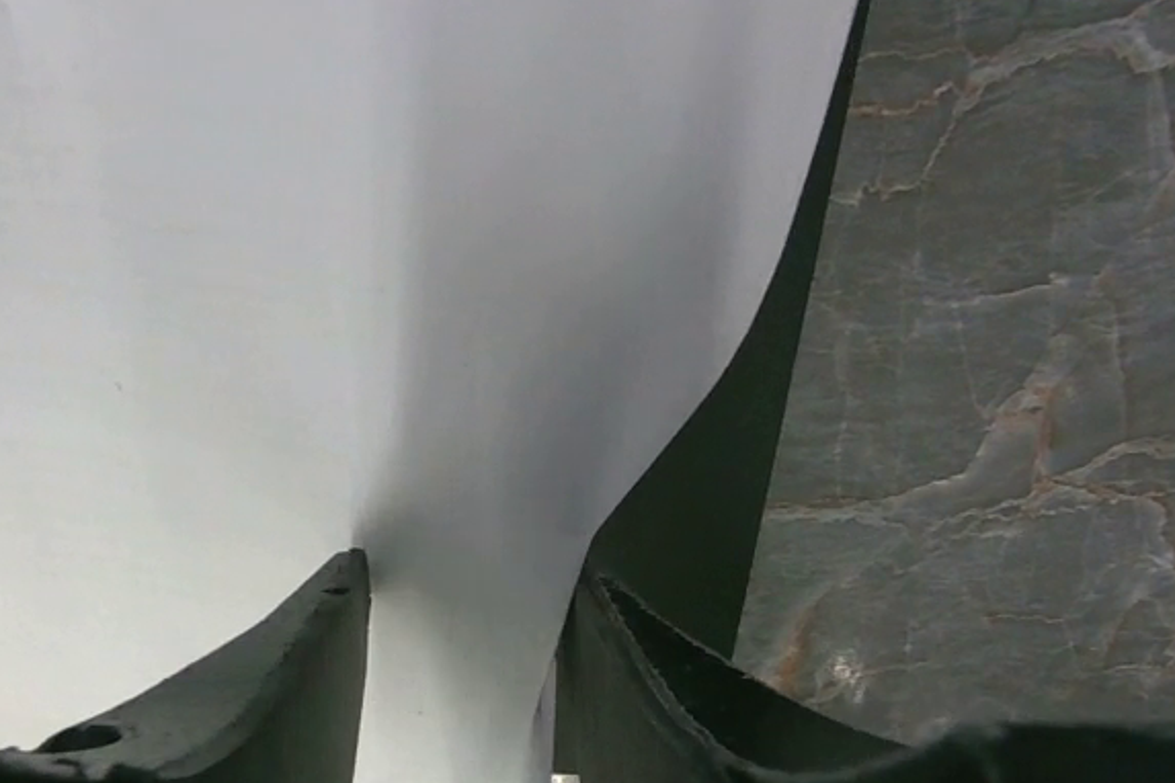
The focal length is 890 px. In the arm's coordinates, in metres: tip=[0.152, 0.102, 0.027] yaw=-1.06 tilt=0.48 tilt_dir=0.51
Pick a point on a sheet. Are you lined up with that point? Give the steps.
Sheet: pixel (152, 281)
Where the gripper would land: (466, 521)
Error right in the image ≈ -0.052 m
Error up in the image ≈ 0.045 m
Image right, in the arm's axes = (cos(yaw), sin(yaw)) = (cos(-1.06), sin(-1.06)) = (0.489, -0.872)
Image up, in the arm's axes = (-sin(yaw), cos(yaw)) = (0.872, 0.489)
Move = error right * image right + error up * image up = -0.052 * (0.489, -0.872) + 0.045 * (0.872, 0.489) = (0.014, 0.067) m
Target = tip + move = (0.152, 0.102) + (0.014, 0.067) = (0.166, 0.169) m
Distance to move = sqrt(0.014^2 + 0.067^2) = 0.068 m
Lined up (within 0.02 m)? 0.068 >= 0.02, so no
